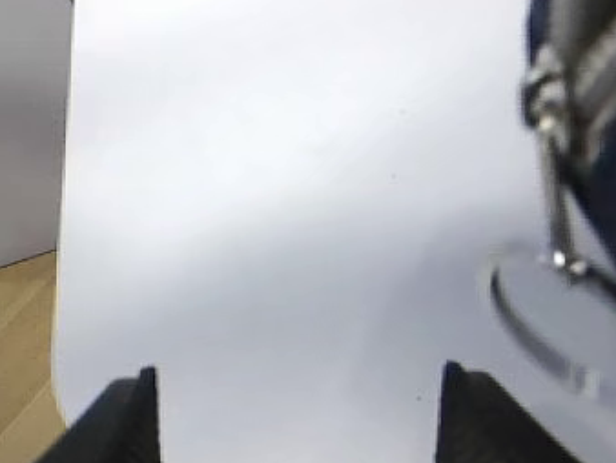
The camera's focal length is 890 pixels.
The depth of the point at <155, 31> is 32.9 centimetres.
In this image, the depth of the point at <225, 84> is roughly 29.5 centimetres.
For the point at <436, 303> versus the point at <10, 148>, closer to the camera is the point at <436, 303>.
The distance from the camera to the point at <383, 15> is 29.2 centimetres.
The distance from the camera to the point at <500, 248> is 21.8 centimetres.
